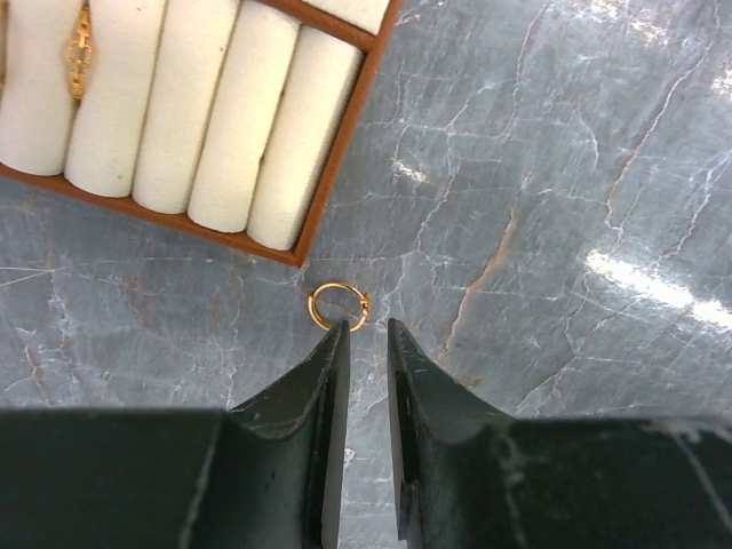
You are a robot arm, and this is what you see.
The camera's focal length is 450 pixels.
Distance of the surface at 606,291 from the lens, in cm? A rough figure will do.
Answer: 17 centimetres
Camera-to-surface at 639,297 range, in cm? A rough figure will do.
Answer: 17 centimetres
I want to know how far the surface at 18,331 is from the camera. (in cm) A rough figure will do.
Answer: 16 centimetres
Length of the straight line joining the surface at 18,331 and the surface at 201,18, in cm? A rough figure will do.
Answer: 13 centimetres
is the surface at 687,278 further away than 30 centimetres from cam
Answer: no
